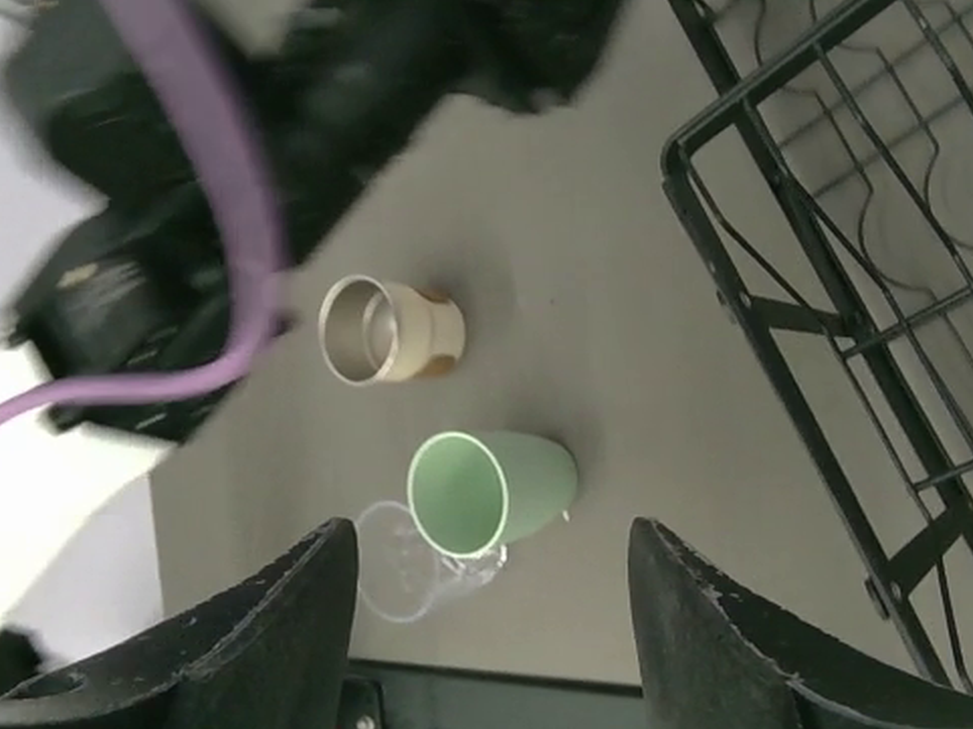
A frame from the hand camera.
Input: Turning the photo 90 degrees so its right edge becomes the bottom, would the beige cup be below or above the gripper? Answer in JSON.
Output: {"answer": "above"}
Input: Is there more horizontal room between the dish rack near x=943, y=114 and the right edge of the photo than between it and the left edge? Answer in JSON.
Output: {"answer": "no"}
